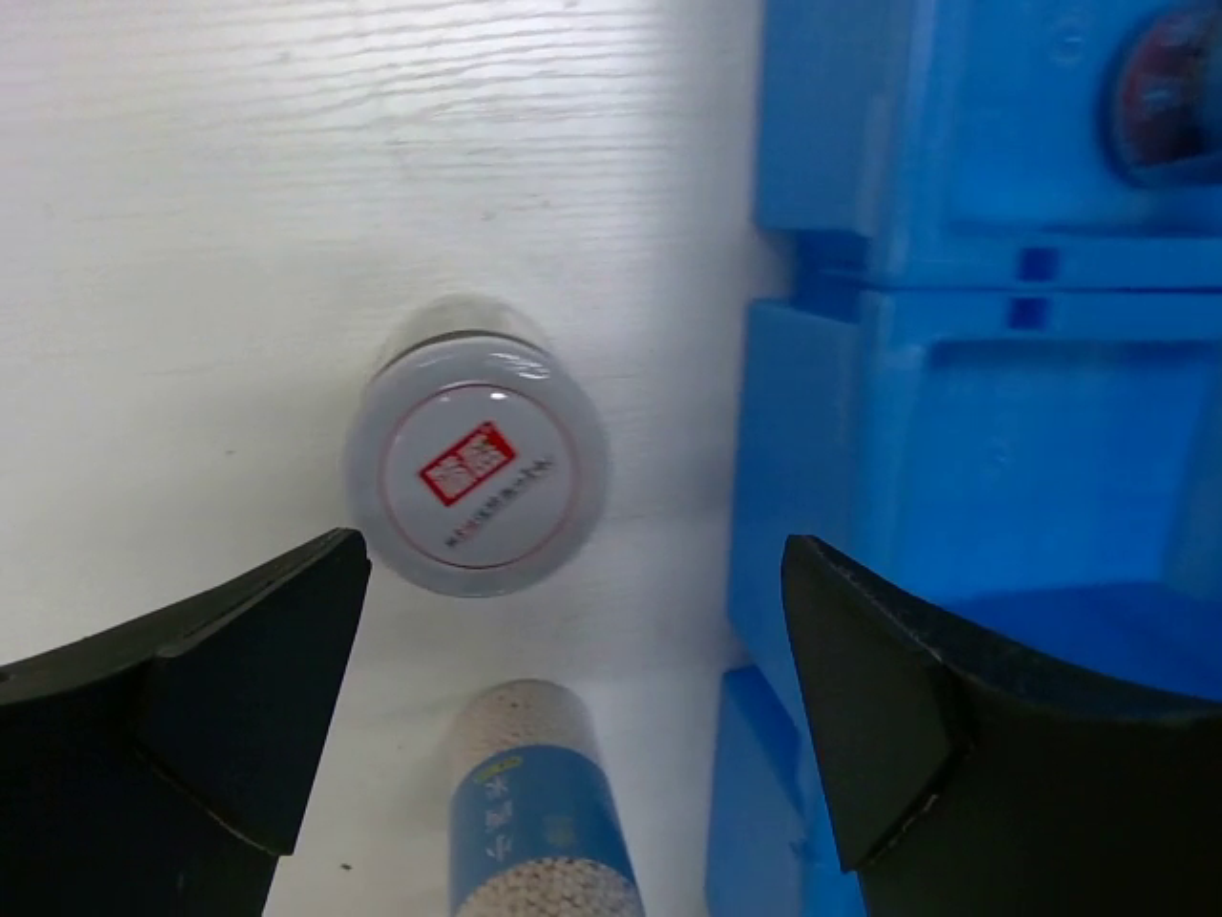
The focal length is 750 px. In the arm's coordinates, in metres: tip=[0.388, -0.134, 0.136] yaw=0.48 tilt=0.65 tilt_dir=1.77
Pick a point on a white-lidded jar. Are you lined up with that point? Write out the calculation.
White-lidded jar: pixel (478, 444)
Where the gripper would land if lowered vertically: (551, 508)
Offset right in the image ≈ -0.016 m
Offset up in the image ≈ 0.016 m
Image right, in the arm's axes = (cos(yaw), sin(yaw)) = (cos(0.48), sin(0.48)) = (0.887, 0.462)
Image up, in the arm's axes = (-sin(yaw), cos(yaw)) = (-0.462, 0.887)
Move = offset right × image right + offset up × image up = -0.016 × (0.887, 0.462) + 0.016 × (-0.462, 0.887) = (-0.022, 0.007) m
New position = tip + move = (0.388, -0.134) + (-0.022, 0.007) = (0.366, -0.127) m
Length of the move = √((-0.022)² + 0.007²) = 0.023 m
Lined up (within 0.02 m)? 0.023 ≥ 0.02, so no
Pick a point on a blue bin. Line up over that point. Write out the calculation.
Blue bin: pixel (948, 144)
Where the gripper would land if lowered vertically: (551, 508)
Offset right in the image ≈ 0.080 m
Offset up in the image ≈ 0.079 m
Image right, in the arm's axes = (cos(yaw), sin(yaw)) = (cos(0.48), sin(0.48)) = (0.887, 0.462)
Image up, in the arm's axes = (-sin(yaw), cos(yaw)) = (-0.462, 0.887)
Move = offset right × image right + offset up × image up = 0.080 × (0.887, 0.462) + 0.079 × (-0.462, 0.887) = (0.034, 0.107) m
New position = tip + move = (0.388, -0.134) + (0.034, 0.107) = (0.422, -0.027) m
Length of the move = √(0.034² + 0.107²) = 0.112 m
Lined up already (within 0.02 m)? 0.112 ≥ 0.02, so no
